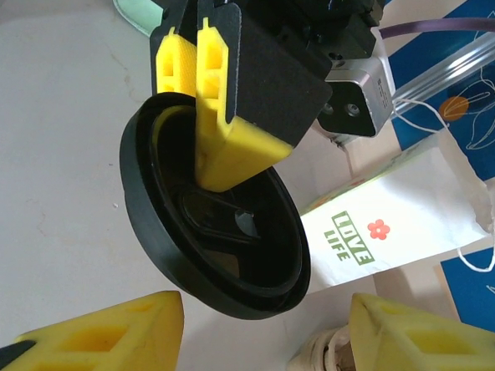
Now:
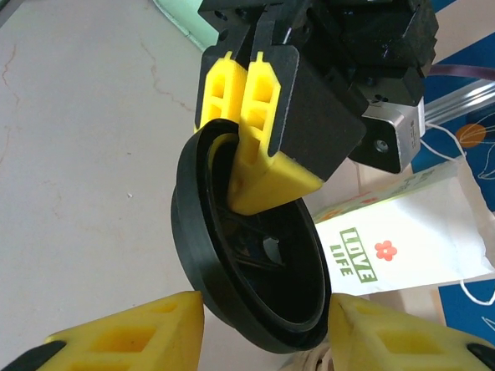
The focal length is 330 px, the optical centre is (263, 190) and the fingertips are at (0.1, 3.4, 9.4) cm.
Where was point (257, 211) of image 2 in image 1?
[229, 187]
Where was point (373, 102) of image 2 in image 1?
[338, 64]
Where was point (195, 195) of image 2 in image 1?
[136, 169]
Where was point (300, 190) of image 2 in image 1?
[268, 159]
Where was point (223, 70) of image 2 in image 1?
[170, 47]
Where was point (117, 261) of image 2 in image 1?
[109, 271]
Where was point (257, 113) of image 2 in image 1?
[211, 82]
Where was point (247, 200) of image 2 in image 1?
[215, 174]
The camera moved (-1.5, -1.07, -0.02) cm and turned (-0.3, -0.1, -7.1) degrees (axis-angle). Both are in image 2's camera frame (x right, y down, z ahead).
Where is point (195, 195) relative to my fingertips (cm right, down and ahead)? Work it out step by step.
Match in image 1: (136, 169)
Lens distortion: small
Corrected for the turn = (136, 169) rotated by (0.3, 0.1, 7.1) degrees = (140, 152)
Parallax in x = 140 − 195 = -55 px
Pixels from centre = 140 − 263 = -123 px
Depth = (focal length × move right − pixels from centre × move ahead) / parallax = (330 × (-1.5) − (-123) × (-0.02)) / (-55) = (-495 − 2.46) / (-55) = -497.46 / (-55) = 9.0 cm
Right of the camera = (x − centre x) × depth / focal length = (195 − 263) × 9.0 / 330 = -1.9 cm
Down from the camera = (y − centre y) × depth / focal length = (195 − 190) × 9.0 / 330 = 0.1 cm
Offset = (right, down, depth) − fingertips = (-1.9, 0.1, 9.0) − (0.1, 3.4, 9.4) = (-2.0, -3.3, -0.4) cm
Between the fingers? no
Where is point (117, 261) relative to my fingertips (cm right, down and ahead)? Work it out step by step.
Match in image 1: (109, 271)
Lens distortion: small
Corrected for the turn = (109, 271) rotated by (0.3, 0.1, 7.1) degrees = (101, 250)
Parallax in x = 101 − 117 = -16 px
Pixels from centre = 101 − 263 = -162 px
Depth = (focal length × move right − pixels from centre × move ahead) / parallax = (330 × (-1.5) − (-162) × (-0.02)) / (-16) = (-495 − 3.24) / (-16) = -498.24 / (-16) = 31.1 cm
Right of the camera = (x − centre x) × depth / focal length = (117 − 263) × 31.1 / 330 = -13.8 cm
Down from the camera = (y − centre y) × depth / focal length = (261 − 190) × 31.1 / 330 = 6.7 cm
Offset = (right, down, depth) − fingertips = (-13.8, 6.7, 31.1) − (0.1, 3.4, 9.4) = (-13.9, 3.3, 21.7) cm
Between the fingers? no
